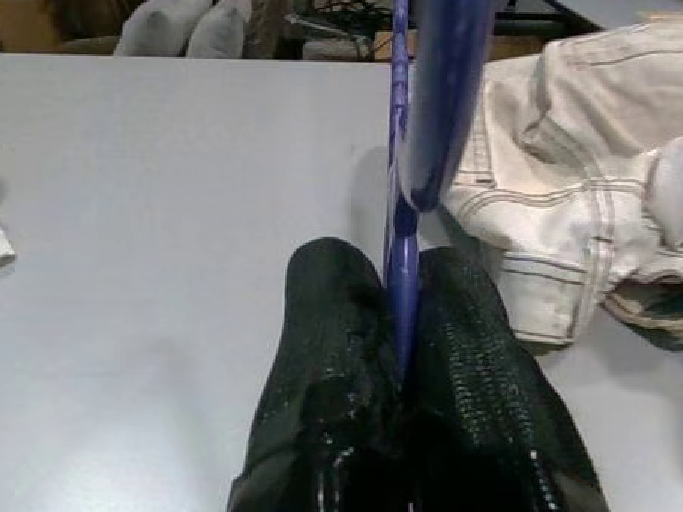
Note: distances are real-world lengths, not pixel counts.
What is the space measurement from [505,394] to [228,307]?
0.216 metres

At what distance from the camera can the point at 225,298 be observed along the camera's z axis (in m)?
0.273

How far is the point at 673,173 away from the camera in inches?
11.06

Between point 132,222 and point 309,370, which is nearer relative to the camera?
point 309,370

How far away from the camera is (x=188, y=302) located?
0.270 m

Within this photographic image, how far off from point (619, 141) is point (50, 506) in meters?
0.290

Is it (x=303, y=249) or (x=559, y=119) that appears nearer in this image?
(x=303, y=249)

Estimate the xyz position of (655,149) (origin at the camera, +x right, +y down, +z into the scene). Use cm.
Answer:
(16.0, -5.4, 30.0)

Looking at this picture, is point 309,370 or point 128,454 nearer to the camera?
point 309,370

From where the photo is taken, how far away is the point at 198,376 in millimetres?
232

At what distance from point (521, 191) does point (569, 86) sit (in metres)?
0.087

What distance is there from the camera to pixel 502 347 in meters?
0.068

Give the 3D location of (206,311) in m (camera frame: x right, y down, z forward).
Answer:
(-0.058, 0.024, 0.264)

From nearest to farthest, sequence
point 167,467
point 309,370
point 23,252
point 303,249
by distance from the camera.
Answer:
point 309,370 < point 303,249 < point 167,467 < point 23,252

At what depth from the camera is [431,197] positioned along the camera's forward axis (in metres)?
0.063

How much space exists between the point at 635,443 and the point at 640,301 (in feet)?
0.254

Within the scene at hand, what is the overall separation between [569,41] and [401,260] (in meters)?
0.331

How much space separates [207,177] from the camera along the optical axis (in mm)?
381

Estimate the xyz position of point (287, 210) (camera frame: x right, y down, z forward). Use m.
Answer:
(-0.030, -0.026, 0.346)

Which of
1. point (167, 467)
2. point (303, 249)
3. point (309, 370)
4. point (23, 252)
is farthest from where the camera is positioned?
point (23, 252)

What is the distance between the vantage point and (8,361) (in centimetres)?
23.5

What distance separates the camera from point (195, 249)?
0.307m

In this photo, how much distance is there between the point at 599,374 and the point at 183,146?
0.308 metres
